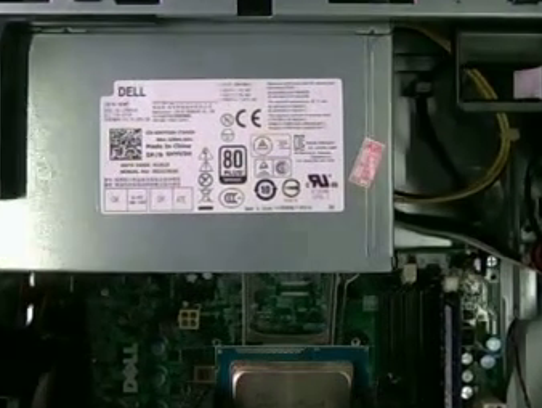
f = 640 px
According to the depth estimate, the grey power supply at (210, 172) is 8.0 inches from the camera.
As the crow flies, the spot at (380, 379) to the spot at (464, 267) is 3.0 inches.
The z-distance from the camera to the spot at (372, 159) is 8.0 inches.
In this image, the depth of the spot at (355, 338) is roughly 13.8 inches.
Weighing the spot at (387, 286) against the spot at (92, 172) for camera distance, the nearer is the spot at (92, 172).
